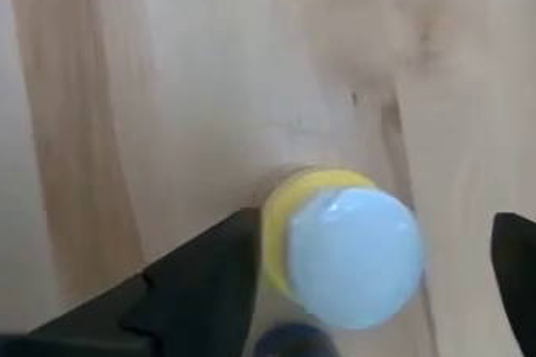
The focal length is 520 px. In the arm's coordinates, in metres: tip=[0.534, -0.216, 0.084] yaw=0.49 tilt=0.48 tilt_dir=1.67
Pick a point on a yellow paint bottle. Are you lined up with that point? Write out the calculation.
Yellow paint bottle: at (338, 250)
Going straight down, the gripper lands at: (383, 231)
Gap right in the picture ≈ -0.013 m
Gap up in the picture ≈ -0.002 m
Picture right, in the arm's axes = (cos(yaw), sin(yaw)) = (cos(0.49), sin(0.49)) = (0.882, 0.471)
Picture up, in the arm's axes = (-sin(yaw), cos(yaw)) = (-0.471, 0.882)
Move = gap right × picture right + gap up × picture up = -0.013 × (0.882, 0.471) + (-0.002) × (-0.471, 0.882) = (-0.011, -0.008) m
New position = tip + move = (0.534, -0.216) + (-0.011, -0.008) = (0.523, -0.224) m
Length of the move = √((-0.011)² + (-0.008)²) = 0.014 m
Lined up (within 0.02 m)? 0.014 < 0.02, so yes
